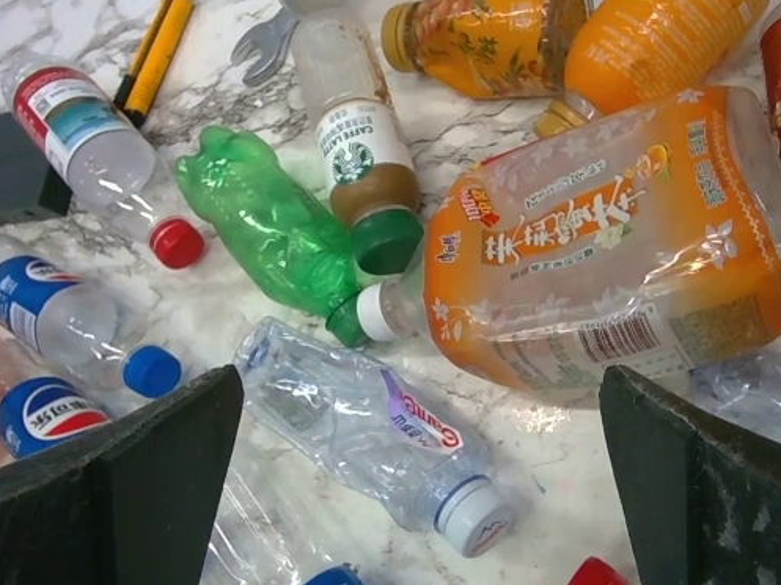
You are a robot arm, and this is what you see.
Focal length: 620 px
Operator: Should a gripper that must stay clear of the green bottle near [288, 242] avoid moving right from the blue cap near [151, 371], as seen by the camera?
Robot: Yes
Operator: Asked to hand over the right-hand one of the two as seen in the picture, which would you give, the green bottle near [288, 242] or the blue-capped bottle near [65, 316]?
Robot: The green bottle
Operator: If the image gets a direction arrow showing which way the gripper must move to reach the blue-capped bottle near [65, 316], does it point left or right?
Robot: Left
